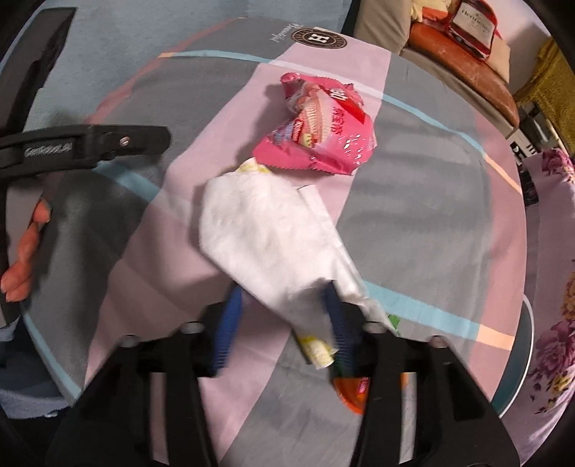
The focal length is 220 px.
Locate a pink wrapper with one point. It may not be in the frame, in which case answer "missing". (320, 133)
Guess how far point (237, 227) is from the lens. 4.7 in
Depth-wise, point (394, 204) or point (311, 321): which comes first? point (311, 321)
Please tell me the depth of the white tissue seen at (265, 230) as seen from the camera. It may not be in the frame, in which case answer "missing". 4.6 in
